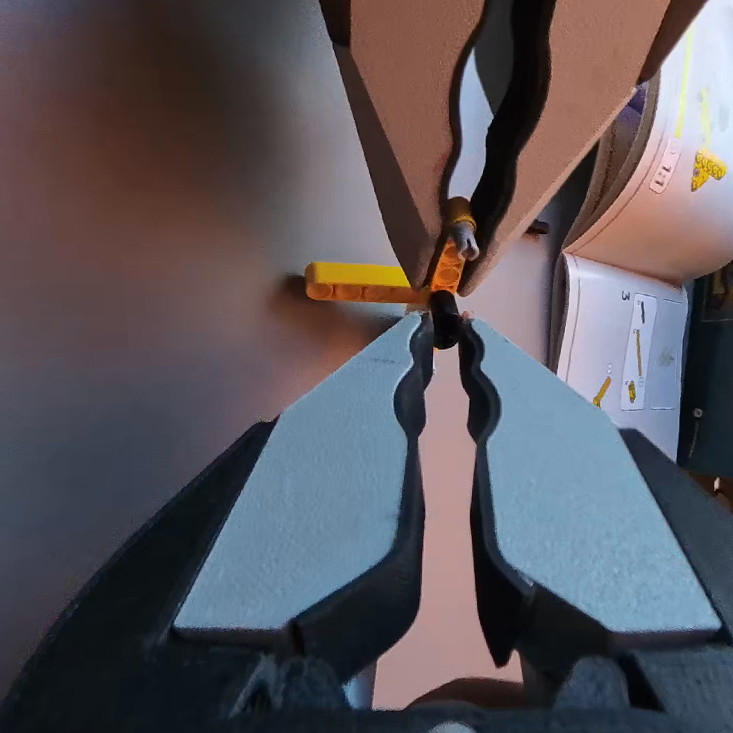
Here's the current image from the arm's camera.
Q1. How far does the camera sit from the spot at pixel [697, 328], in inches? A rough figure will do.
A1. 11

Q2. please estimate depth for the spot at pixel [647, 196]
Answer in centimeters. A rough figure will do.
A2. 20

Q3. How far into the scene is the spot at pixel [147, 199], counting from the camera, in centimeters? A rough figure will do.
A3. 14

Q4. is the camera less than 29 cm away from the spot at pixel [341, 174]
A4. Yes

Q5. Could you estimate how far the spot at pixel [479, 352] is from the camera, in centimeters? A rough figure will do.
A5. 12

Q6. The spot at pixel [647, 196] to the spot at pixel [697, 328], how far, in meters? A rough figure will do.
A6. 0.11

